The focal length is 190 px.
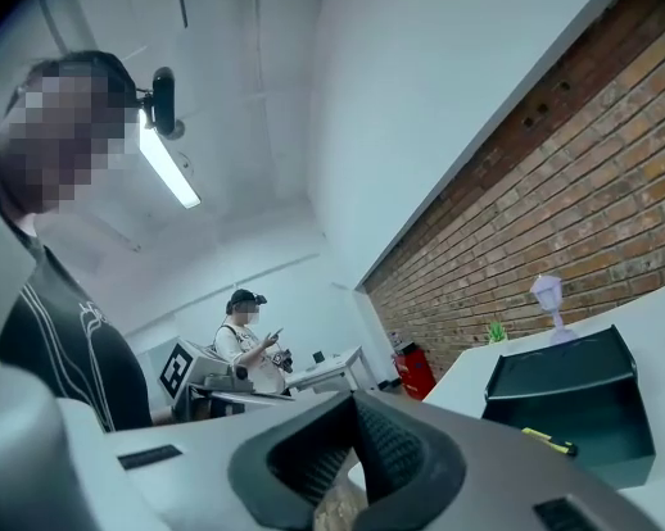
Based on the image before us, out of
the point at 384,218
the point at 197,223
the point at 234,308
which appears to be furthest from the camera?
the point at 197,223

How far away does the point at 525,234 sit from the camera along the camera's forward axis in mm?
537

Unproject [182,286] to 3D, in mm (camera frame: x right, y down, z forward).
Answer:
(-2025, 232, 2332)

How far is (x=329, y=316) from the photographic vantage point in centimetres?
232.9

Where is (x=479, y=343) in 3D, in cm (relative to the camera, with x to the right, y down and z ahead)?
(85.4, 44.0, 88.2)

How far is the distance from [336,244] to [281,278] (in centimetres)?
82.2

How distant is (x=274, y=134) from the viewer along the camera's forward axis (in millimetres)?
1876

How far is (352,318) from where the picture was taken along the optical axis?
232.4 cm

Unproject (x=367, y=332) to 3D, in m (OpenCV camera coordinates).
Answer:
(0.426, 0.829, 2.262)

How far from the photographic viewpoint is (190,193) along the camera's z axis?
1.710 metres

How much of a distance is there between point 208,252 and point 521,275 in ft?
10.360

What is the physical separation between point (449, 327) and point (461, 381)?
83.7 centimetres

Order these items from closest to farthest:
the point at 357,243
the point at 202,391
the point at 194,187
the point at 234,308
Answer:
the point at 202,391 < the point at 234,308 < the point at 357,243 < the point at 194,187

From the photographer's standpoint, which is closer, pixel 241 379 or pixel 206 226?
pixel 241 379

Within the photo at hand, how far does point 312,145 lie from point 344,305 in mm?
1887

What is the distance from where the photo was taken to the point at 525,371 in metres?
0.204

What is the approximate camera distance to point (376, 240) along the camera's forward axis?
56.69 inches

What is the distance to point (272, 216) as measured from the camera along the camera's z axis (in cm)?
276.3

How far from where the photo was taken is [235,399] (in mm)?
157

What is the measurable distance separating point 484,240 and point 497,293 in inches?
10.34

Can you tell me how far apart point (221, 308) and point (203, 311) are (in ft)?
0.835

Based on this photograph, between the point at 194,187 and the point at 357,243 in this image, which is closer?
the point at 357,243

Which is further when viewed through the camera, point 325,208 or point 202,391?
point 325,208
